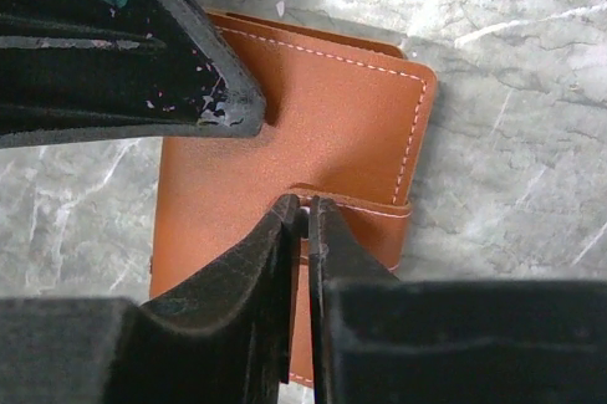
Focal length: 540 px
How far does the TCP still need to travel forward to reach the level of the brown leather card holder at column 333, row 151? (Unit: cm)
~1.7 centimetres.

L/R offset to the brown leather card holder from the tips? (Unit: cm)
Right 0.8 centimetres.

